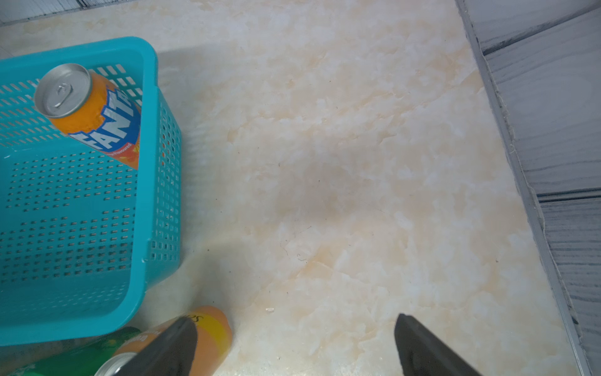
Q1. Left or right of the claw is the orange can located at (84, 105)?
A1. left

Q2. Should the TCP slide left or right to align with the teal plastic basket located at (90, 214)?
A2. left

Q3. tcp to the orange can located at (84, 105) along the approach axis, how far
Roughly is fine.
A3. 14 cm

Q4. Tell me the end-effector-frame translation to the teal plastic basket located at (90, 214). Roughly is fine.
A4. left: 29 cm; down: 6 cm; forward: 19 cm

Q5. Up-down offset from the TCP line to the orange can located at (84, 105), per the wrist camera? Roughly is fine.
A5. up: 7 cm

